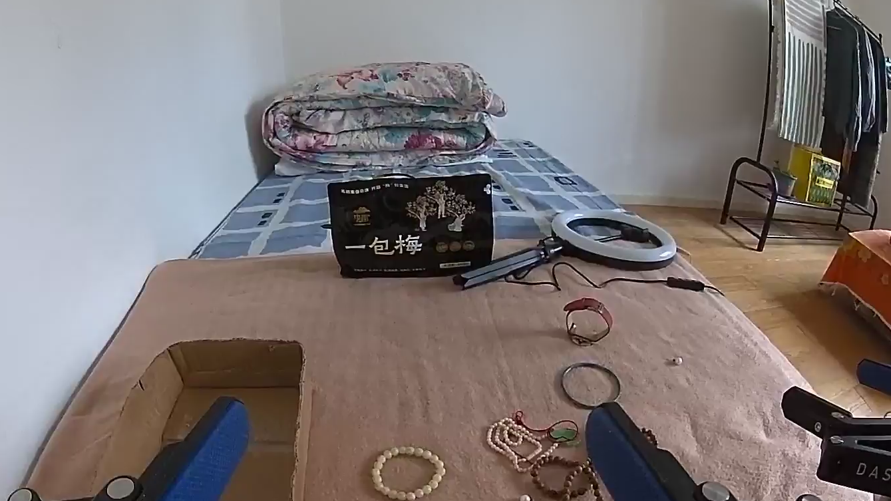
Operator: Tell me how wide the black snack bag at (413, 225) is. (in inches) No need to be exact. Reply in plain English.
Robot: The width across the black snack bag at (413, 225) works out to 6 inches.
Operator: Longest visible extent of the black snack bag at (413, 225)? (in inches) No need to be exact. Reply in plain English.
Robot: The real-world length of the black snack bag at (413, 225) comes to approximately 9 inches.
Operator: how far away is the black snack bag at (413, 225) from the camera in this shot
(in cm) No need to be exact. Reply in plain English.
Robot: Seen from the camera, the black snack bag at (413, 225) lies at a depth of 59 centimetres.
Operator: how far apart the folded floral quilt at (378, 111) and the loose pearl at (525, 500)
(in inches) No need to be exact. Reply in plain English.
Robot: Going straight from the folded floral quilt at (378, 111) to the loose pearl at (525, 500) covers 44 inches.
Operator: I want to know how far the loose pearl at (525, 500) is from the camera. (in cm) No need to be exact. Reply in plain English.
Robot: The range from the camera to the loose pearl at (525, 500) is 30 centimetres.
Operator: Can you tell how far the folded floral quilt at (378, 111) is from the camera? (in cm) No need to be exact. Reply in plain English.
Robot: In camera coordinates, the folded floral quilt at (378, 111) has a depth of 116 centimetres.
